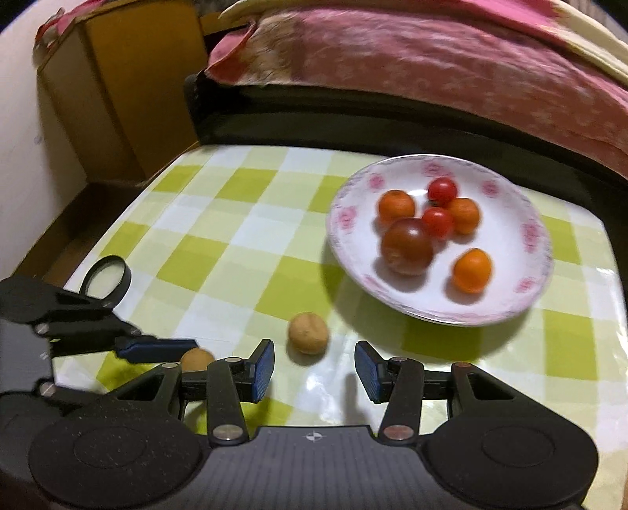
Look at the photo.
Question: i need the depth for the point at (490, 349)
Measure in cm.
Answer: Looks like 17.1 cm.

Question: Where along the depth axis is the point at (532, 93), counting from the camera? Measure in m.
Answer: 0.186 m from the camera.

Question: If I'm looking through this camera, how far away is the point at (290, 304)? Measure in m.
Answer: Approximately 0.217 m.

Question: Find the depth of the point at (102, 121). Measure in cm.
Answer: Somewhere near 51.6 cm.

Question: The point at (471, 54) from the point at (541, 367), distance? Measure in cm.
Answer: It's about 28.7 cm.

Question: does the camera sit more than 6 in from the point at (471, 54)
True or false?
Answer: True

